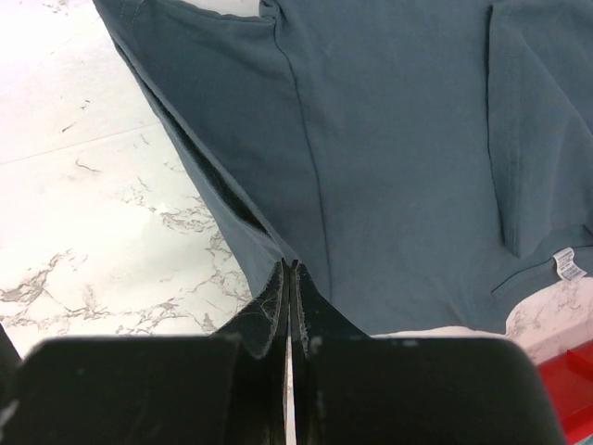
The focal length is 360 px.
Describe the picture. A black gripper reaches over a slate-blue garment with a small white tag, lying on a white marbled surface with a red object at the lower right.
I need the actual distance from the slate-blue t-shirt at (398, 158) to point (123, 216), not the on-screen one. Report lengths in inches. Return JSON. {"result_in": 7.4}
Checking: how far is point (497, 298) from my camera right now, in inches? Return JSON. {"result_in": 12.5}
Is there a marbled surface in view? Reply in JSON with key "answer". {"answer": "yes"}
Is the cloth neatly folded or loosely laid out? loosely laid out, partly folded over
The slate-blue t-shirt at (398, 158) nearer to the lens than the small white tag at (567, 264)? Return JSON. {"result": true}
